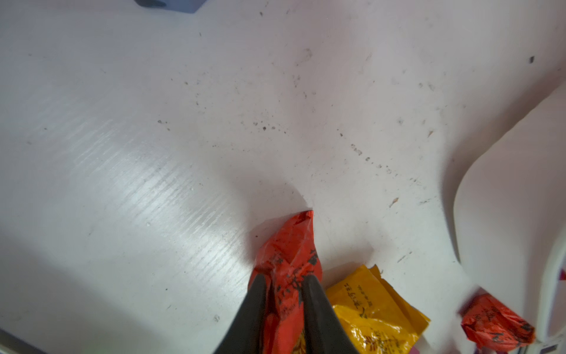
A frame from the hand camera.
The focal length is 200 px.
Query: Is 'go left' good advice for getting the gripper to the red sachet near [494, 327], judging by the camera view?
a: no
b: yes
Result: a
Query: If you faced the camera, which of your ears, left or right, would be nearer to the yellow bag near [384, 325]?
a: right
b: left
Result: b
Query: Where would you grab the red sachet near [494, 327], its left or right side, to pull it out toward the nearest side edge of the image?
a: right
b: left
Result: a
